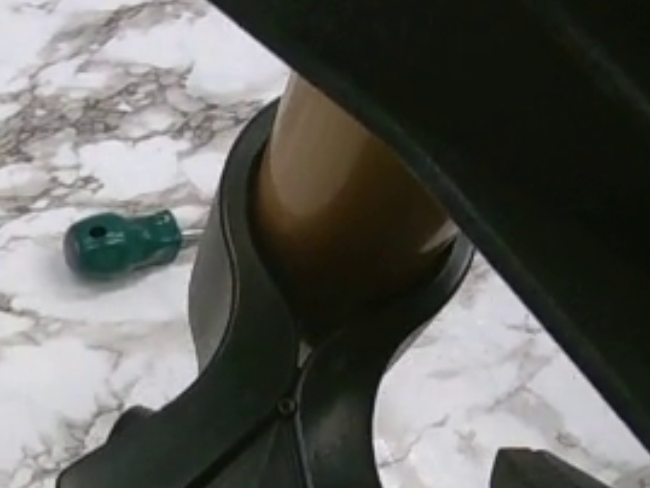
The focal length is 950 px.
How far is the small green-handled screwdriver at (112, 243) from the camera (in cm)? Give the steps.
Physical span ~ 6.1 cm
Edge pixels: (65, 257), (177, 226)
Apparent span = sqrt((177 - 65)**2 + (257 - 226)**2) = 116 px
Depth = focal length * physical span / apparent span = 950 * 6.1 / 116 = 50.0 cm
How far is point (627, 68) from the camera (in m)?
0.072
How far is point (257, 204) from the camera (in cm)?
15.3
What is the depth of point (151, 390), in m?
0.486
